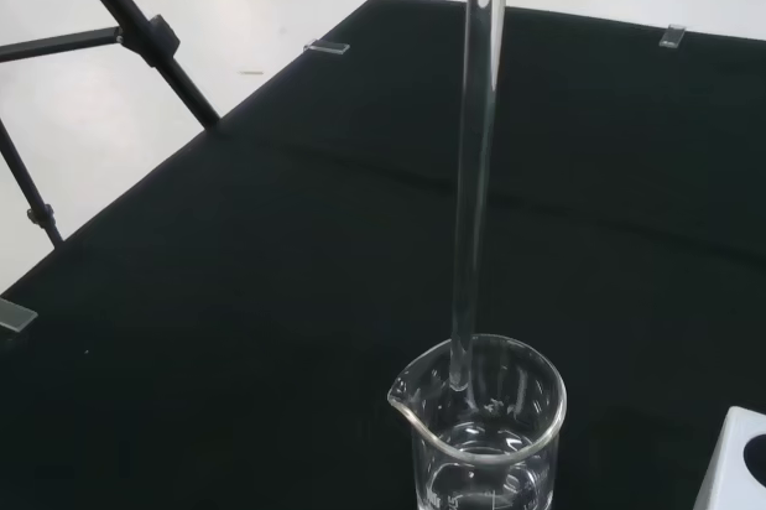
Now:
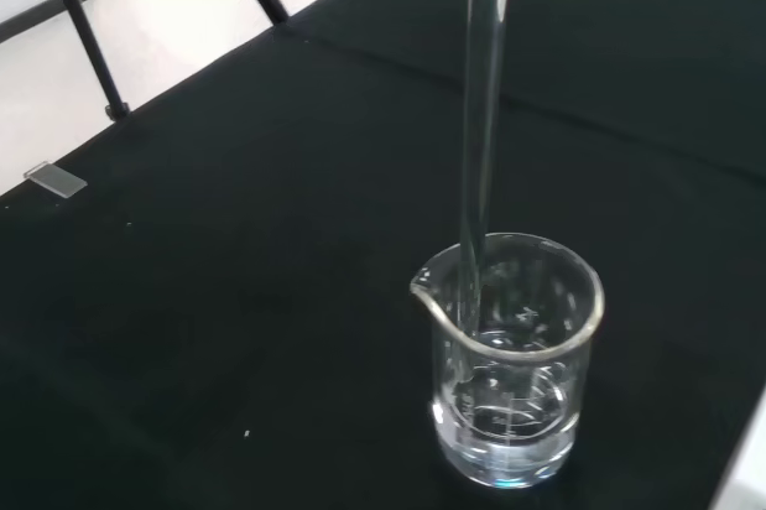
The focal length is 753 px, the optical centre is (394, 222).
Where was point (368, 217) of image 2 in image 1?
[326, 315]
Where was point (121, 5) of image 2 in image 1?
[33, 99]
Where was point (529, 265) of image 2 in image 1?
[494, 362]
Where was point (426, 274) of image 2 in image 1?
[401, 384]
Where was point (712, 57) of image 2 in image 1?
[621, 124]
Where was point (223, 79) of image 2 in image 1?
[163, 189]
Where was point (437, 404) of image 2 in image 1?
[422, 507]
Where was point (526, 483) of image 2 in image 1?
out of view
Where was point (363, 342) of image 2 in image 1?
[338, 446]
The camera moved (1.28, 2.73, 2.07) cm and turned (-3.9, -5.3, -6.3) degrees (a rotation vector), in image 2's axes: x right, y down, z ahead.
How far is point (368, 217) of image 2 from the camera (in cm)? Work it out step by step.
In image 1: (326, 315)
Lens distortion: small
Without the rotation = (326, 315) rotated by (3.9, 5.3, 6.3) degrees = (389, 259)
Parallax in y = 259 - 217 = 42 px
Pixels from centre = 259 - 222 = 37 px
Depth = (focal length × move down - pixels from centre × move ahead) / parallax = (753 × 2.73 - 37 × 2.07) / 42 = (2055.69 - 76.59) / 42 = 1979.1 / 42 = 47.1 cm
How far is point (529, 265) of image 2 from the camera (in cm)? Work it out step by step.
In image 1: (494, 362)
Lens distortion: small
Without the rotation = (494, 362) rotated by (3.9, 5.3, 6.3) degrees = (551, 325)
Parallax in y = 325 - 265 = 60 px
Pixels from centre = 325 - 222 = 103 px
Depth = (focal length × move down - pixels from centre × move ahead) / parallax = (753 × 2.73 - 103 × 2.07) / 60 = (2055.69 - 213.21) / 60 = 1842.48 / 60 = 30.7 cm
